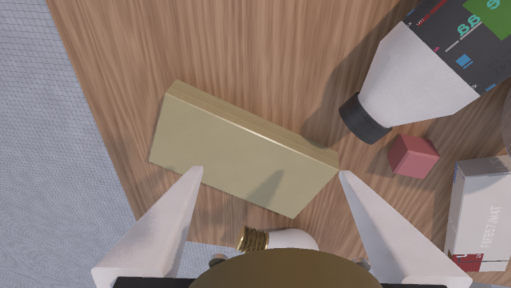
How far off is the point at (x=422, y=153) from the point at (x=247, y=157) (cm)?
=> 11.8 cm
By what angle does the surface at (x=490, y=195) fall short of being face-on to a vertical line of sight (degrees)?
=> 0°
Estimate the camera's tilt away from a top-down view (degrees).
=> 39°
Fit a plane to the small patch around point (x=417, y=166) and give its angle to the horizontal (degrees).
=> 0°
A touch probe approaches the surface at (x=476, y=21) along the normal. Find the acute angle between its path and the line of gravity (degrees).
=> 36°
